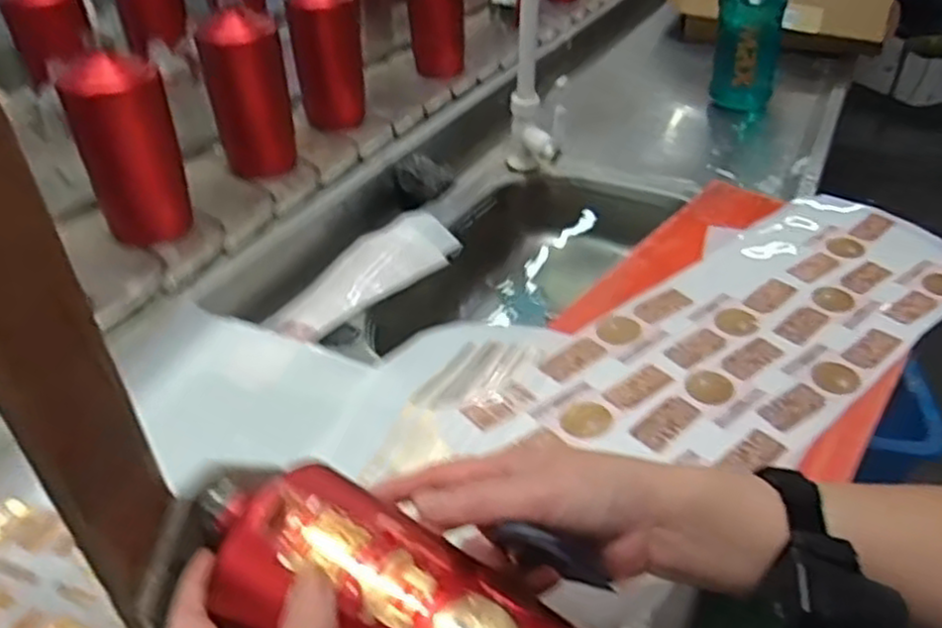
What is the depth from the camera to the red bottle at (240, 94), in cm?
81.4
